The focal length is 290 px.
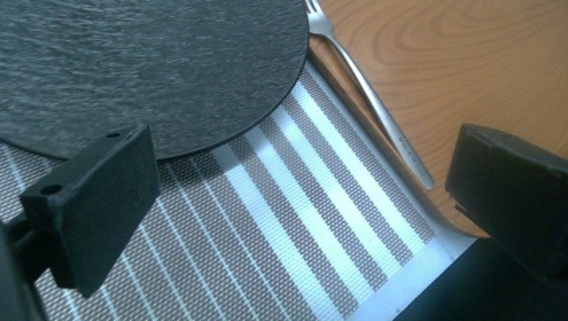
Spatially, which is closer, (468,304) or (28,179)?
(28,179)

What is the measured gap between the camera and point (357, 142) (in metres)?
0.195

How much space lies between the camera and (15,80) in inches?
5.78

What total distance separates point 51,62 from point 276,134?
0.131m

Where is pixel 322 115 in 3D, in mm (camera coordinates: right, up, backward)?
(26, 31, -197)

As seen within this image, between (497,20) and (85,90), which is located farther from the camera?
(497,20)

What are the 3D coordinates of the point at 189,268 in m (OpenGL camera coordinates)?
(-0.046, -0.053, -0.142)

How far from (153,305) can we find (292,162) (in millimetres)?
103

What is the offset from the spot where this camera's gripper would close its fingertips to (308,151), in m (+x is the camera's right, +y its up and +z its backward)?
(0.011, 0.001, -0.075)

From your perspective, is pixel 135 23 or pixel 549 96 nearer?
pixel 135 23

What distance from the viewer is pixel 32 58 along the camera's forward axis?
0.511 feet

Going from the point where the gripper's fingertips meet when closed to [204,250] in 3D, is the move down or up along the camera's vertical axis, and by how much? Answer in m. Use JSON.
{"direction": "down", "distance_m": 0.050}

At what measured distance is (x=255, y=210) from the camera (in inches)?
6.32

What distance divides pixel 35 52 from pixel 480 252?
28.4cm

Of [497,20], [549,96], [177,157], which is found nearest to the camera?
[177,157]

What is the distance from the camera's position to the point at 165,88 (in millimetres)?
165

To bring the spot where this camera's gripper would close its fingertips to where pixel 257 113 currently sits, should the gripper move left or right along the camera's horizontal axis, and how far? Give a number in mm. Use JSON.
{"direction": "left", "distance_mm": 19}

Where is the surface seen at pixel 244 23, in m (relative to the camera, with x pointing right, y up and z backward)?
(-0.027, 0.092, -0.195)

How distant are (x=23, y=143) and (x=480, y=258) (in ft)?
0.824

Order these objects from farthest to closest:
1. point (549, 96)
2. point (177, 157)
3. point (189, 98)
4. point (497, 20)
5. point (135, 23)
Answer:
point (497, 20), point (549, 96), point (135, 23), point (189, 98), point (177, 157)

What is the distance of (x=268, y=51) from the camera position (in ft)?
0.601

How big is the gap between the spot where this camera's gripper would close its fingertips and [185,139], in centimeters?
6.6

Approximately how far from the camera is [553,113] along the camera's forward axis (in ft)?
0.806

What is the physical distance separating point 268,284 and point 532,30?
0.352 meters

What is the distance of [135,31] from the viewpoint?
0.592ft

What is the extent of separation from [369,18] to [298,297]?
0.725 ft

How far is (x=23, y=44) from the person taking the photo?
15.8 centimetres
